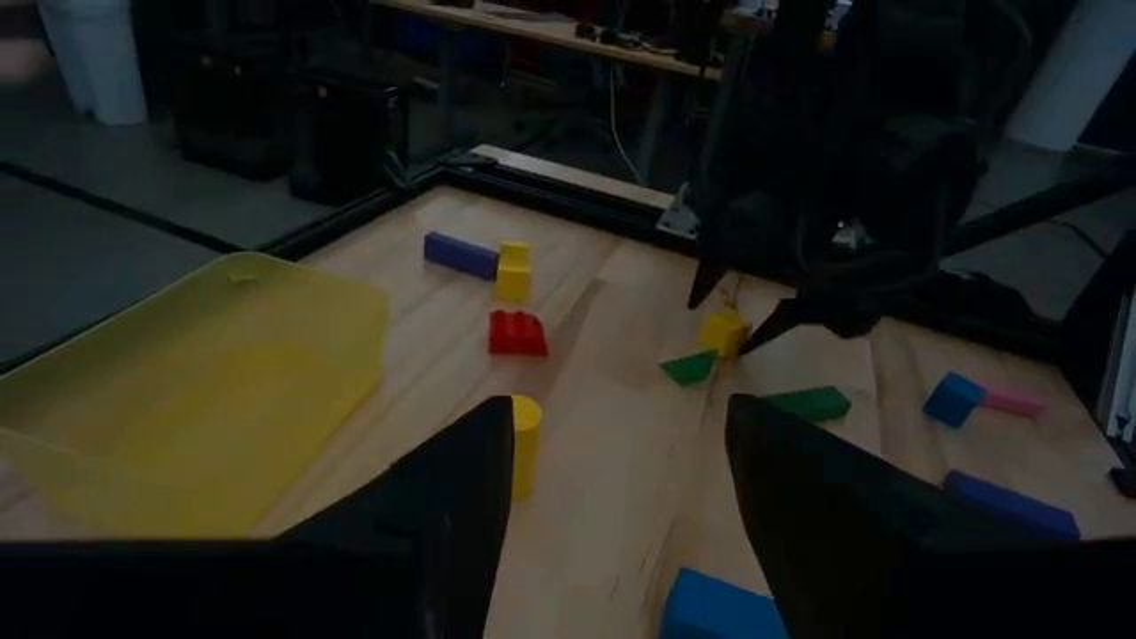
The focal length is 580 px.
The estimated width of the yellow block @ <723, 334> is 3.8 centimeters.
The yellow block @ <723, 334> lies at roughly 48.6 centimeters from the camera.
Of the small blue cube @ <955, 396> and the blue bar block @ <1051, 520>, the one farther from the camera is the small blue cube.
